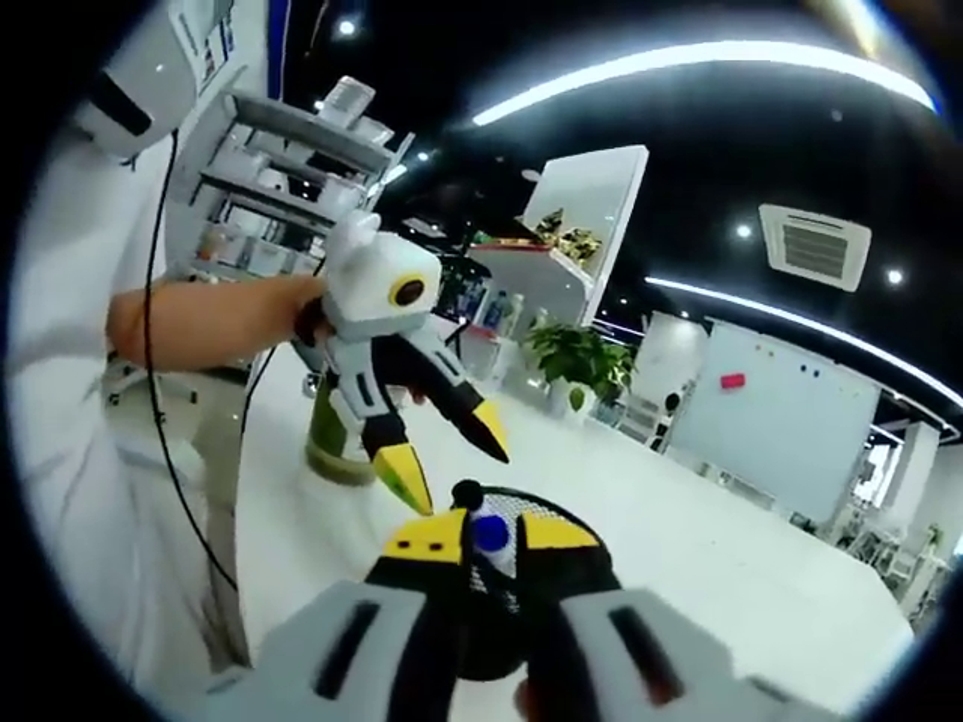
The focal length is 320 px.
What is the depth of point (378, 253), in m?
0.19
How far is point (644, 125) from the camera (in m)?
1.83
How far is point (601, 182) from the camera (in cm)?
134.9
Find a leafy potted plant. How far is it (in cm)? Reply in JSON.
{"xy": [583, 367], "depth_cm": 92.4}
